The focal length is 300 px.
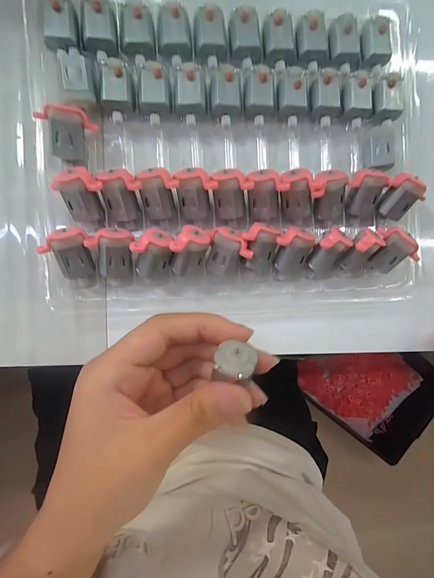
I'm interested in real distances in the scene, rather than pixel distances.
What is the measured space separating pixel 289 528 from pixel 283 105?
0.299 metres

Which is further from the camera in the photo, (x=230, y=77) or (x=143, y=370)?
(x=230, y=77)

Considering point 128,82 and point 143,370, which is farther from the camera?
point 128,82

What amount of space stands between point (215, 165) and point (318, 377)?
0.969m

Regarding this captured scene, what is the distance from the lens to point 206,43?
0.206 meters

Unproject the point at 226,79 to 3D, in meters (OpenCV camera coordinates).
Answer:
(0.006, -0.130, 0.205)

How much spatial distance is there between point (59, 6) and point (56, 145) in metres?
0.079

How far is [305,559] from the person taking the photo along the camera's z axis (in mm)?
189

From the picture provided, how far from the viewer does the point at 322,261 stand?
0.202 m

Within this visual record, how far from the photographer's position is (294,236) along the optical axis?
0.626 ft

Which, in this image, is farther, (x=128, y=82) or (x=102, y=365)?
(x=128, y=82)

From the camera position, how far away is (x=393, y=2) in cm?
46.7

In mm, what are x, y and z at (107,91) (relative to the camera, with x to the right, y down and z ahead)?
(-65, -116, 195)

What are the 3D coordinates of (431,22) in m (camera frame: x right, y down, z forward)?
(0.293, -0.360, 0.450)

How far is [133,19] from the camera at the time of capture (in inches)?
7.94

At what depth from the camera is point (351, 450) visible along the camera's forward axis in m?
0.975

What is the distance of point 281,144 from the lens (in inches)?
8.69

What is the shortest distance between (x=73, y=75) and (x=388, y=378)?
1204mm

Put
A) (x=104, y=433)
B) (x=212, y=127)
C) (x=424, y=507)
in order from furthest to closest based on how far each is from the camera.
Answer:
(x=424, y=507) → (x=212, y=127) → (x=104, y=433)

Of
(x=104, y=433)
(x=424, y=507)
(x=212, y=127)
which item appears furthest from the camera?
(x=424, y=507)

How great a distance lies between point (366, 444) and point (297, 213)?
107.4 cm

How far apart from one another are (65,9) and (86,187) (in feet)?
0.354

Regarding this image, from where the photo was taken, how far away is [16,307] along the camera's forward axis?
0.196 m
